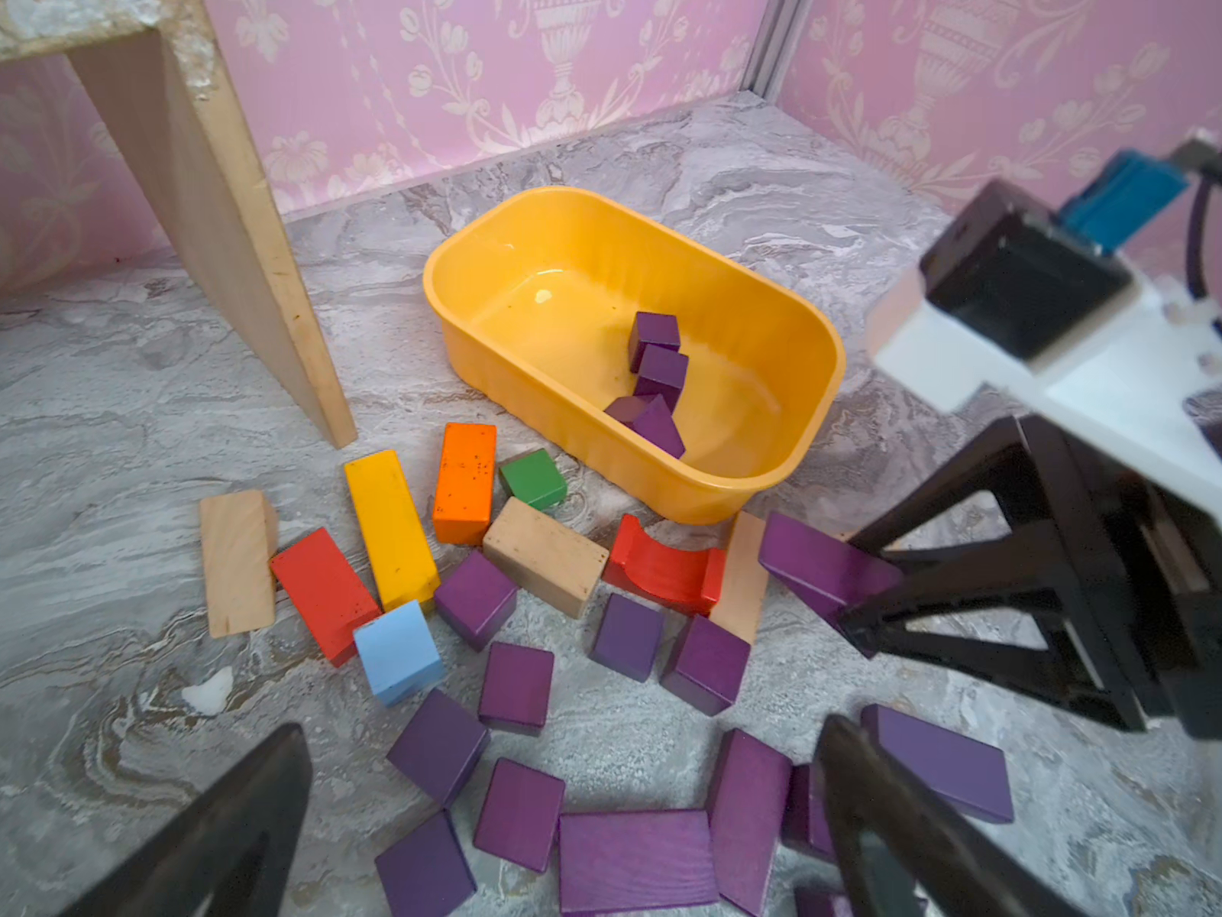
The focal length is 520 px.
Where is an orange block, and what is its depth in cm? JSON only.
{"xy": [464, 493], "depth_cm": 27.3}
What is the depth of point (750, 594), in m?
0.28
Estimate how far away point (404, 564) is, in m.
0.26
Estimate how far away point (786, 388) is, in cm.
35.1
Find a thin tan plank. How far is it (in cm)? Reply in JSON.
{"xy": [742, 571], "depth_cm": 28.1}
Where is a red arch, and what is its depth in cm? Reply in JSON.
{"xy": [663, 564], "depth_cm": 28.1}
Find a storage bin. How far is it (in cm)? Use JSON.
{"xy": [472, 263], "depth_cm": 34.8}
